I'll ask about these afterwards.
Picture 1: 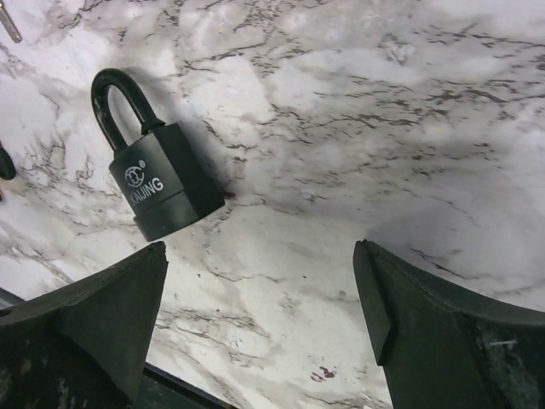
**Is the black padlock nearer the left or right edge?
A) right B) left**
B) left

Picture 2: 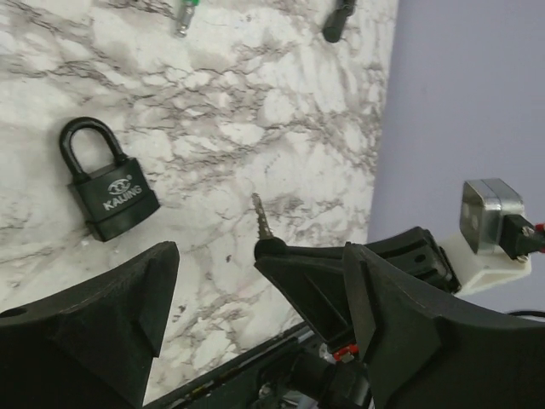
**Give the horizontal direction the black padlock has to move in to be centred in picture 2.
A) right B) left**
A) right

